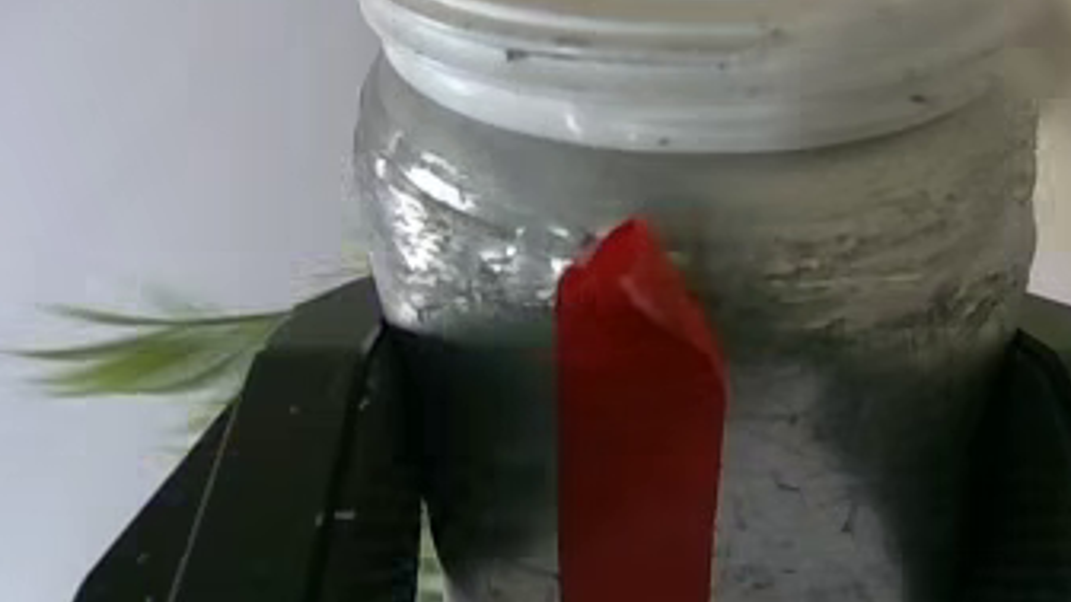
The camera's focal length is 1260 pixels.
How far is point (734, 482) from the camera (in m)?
0.074
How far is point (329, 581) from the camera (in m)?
0.064
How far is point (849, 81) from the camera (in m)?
0.066
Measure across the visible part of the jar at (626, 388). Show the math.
Physical span ≈ 3.6 cm
Endpoints: (406, 388), (980, 388)
Apparent span = 980 − 406 = 574 px
